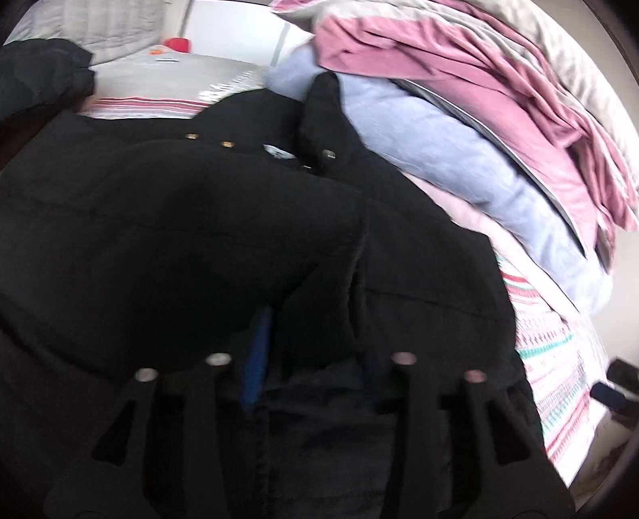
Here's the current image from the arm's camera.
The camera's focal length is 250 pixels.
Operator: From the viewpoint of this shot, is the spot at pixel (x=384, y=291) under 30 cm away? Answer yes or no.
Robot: yes
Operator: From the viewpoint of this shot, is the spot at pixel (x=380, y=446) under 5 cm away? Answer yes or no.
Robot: no
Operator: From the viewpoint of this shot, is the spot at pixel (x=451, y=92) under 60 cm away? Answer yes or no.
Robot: yes
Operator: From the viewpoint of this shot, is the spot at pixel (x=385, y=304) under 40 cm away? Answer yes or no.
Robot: yes
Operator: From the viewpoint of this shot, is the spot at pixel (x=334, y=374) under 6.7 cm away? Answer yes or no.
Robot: no
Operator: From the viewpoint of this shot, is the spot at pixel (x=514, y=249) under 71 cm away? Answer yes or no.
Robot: yes
